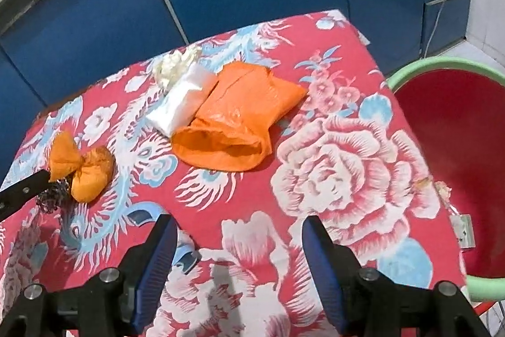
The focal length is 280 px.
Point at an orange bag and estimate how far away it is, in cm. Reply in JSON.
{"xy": [226, 137], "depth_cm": 20.0}
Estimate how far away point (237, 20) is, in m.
0.613
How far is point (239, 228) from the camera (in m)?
0.180
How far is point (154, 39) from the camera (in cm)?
57.4
